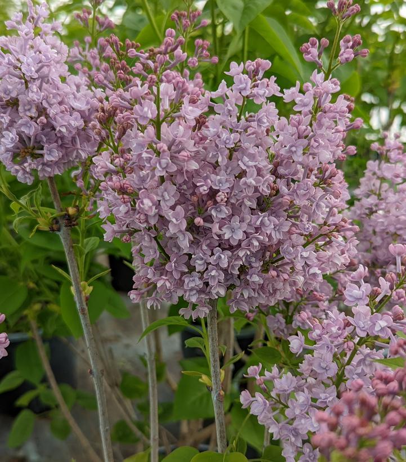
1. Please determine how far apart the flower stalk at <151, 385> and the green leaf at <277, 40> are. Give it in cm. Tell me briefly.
roughly 32.7 cm
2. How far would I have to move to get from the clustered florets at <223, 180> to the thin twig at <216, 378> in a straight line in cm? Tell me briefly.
Just about 15.9 cm.
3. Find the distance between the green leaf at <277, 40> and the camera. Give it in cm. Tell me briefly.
Depth: 60.5 cm.
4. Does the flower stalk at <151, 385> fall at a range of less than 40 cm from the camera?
No
